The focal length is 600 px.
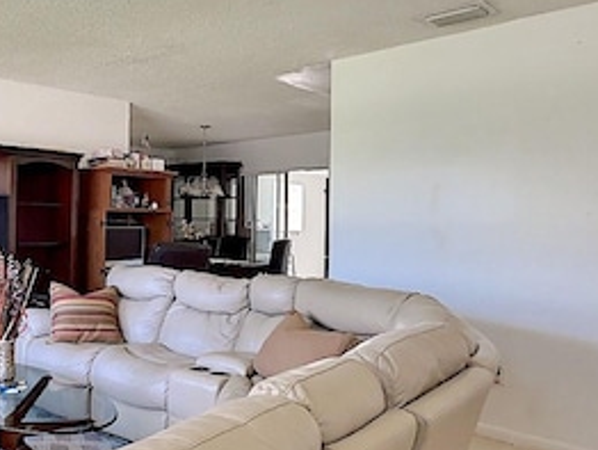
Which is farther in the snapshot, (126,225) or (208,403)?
(126,225)

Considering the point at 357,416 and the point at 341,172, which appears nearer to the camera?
the point at 357,416

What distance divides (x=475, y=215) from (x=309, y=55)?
1510 mm

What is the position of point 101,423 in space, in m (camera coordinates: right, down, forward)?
(-0.86, 0.86, 2.43)

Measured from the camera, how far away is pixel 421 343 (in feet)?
6.44

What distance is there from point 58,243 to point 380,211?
261 centimetres

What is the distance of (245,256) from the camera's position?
7.90 m

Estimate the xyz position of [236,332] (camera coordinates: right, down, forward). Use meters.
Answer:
(-0.41, 0.64, 3.56)

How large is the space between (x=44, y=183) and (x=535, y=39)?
145 inches

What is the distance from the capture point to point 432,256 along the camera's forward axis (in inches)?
161

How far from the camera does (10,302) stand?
8.75ft

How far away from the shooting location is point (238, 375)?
9.56ft

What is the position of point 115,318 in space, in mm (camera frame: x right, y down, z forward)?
(-1242, 627, 3793)

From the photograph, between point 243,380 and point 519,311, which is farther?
point 519,311

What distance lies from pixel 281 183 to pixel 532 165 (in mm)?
4997

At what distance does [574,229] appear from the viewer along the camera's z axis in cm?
366

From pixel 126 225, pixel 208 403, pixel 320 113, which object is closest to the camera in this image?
pixel 208 403

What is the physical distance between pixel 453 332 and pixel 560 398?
69.9 inches

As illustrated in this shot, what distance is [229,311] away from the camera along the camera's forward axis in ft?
11.9

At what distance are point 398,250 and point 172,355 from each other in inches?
65.7

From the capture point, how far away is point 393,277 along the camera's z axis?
4208mm

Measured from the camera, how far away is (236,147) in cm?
861

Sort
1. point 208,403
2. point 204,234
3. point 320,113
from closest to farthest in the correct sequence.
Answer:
point 208,403 → point 320,113 → point 204,234
